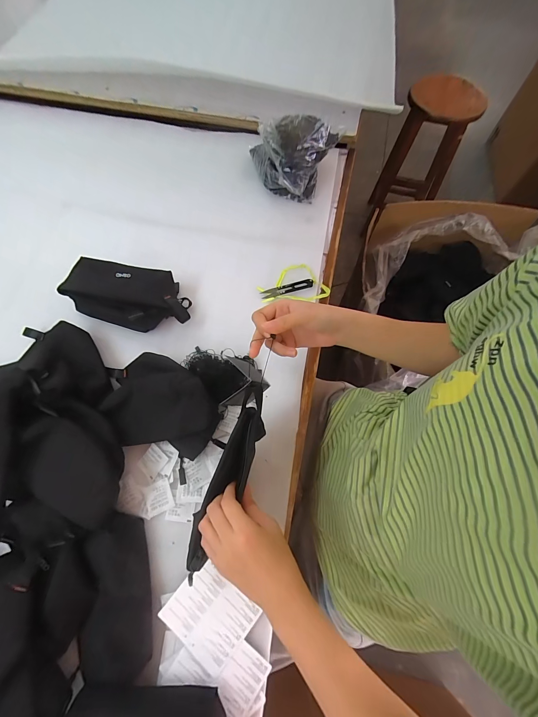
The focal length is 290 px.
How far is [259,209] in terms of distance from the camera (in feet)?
2.187

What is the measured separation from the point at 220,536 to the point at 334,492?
0.182 metres

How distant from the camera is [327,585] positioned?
44.6 centimetres

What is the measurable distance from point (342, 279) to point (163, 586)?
1.407 metres

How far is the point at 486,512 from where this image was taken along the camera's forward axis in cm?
22.7

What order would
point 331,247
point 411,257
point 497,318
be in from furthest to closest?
point 411,257 → point 331,247 → point 497,318

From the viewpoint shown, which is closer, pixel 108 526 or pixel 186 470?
pixel 108 526

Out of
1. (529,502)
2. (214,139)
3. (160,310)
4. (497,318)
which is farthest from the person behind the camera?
(214,139)

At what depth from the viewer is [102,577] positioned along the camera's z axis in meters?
0.373

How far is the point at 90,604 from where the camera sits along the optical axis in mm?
369

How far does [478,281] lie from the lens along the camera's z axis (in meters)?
1.070

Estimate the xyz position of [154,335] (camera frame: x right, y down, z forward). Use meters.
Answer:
(-0.208, -0.041, 0.536)

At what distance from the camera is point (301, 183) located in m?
0.631

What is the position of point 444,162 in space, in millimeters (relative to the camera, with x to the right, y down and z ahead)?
(809, -901, 1358)

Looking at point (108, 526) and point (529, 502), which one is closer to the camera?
point (529, 502)

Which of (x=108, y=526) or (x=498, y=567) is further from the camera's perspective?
(x=108, y=526)

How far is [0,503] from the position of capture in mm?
381

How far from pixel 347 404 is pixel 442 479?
257 millimetres

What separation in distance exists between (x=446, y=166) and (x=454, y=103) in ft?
0.927

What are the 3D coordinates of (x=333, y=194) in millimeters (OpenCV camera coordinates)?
(148, -375, 677)

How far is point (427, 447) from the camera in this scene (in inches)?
11.50

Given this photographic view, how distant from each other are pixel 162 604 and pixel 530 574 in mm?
405

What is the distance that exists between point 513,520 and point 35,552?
0.508m
